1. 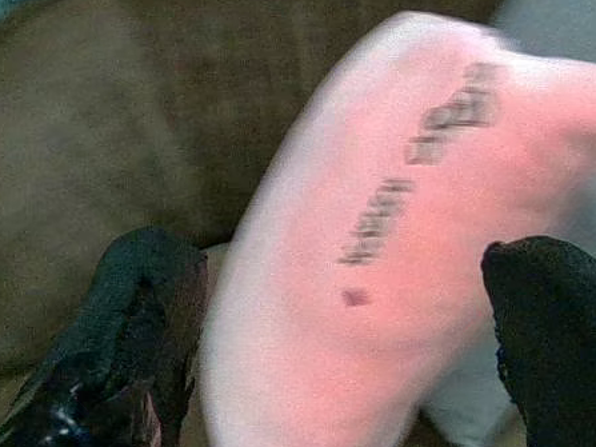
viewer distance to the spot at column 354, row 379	34.9 centimeters
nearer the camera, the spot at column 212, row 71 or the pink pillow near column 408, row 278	the pink pillow near column 408, row 278
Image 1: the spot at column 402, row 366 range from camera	34.6 centimeters
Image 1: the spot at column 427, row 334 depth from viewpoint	33.7 centimeters
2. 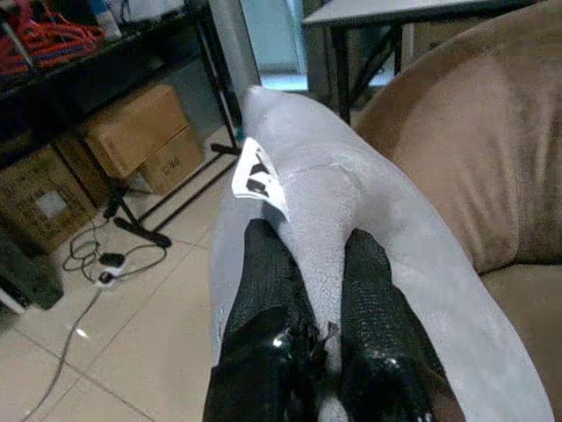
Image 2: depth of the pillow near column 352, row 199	8.3 centimeters
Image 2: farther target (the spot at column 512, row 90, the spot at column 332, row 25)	the spot at column 332, row 25
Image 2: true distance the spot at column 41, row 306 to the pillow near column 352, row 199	145.7 centimeters
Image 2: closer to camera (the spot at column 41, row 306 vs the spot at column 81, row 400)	the spot at column 81, row 400
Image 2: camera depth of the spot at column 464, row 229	50.2 centimeters
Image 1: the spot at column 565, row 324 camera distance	7.6 centimeters
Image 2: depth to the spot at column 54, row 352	109.9 centimeters
